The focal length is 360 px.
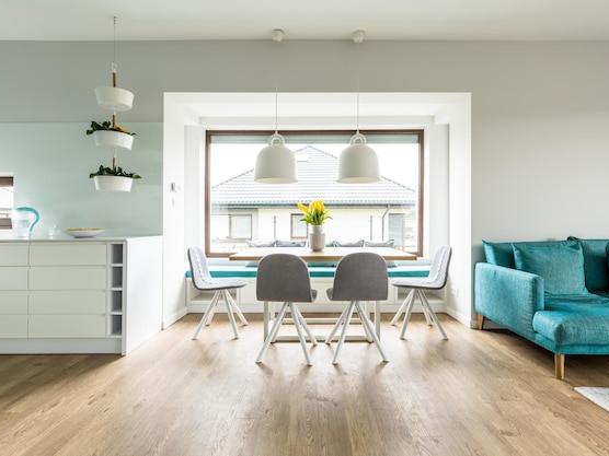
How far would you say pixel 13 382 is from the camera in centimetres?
235

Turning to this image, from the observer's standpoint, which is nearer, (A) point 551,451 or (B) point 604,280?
(A) point 551,451

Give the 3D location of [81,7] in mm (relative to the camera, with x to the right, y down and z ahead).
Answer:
(-1868, -1853, 2996)

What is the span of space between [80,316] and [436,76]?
12.7 feet

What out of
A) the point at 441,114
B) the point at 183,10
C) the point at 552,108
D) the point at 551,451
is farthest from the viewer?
the point at 441,114

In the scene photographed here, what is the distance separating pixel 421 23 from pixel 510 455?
3.30m

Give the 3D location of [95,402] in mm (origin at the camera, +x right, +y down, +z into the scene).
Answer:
(-1208, 1014, 2071)

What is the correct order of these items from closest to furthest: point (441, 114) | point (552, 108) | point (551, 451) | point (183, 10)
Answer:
point (551, 451), point (183, 10), point (552, 108), point (441, 114)

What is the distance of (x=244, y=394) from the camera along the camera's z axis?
2.18 m

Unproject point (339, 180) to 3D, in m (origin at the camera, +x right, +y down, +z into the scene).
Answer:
(0.31, -0.42, 3.25)

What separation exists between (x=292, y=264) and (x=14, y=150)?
3.05 meters

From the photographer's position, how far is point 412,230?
16.1ft

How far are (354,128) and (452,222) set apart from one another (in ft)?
5.68

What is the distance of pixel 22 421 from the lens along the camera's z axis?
1.87m

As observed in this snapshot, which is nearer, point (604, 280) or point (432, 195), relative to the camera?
point (604, 280)

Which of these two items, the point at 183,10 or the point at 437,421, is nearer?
the point at 437,421

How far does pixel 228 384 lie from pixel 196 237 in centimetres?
247

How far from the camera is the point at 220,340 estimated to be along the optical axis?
321 centimetres

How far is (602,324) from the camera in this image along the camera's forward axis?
2394 mm

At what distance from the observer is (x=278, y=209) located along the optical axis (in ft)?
16.4

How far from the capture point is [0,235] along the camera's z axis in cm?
354

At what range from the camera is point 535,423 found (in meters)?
1.89

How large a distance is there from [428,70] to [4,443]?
13.6 ft
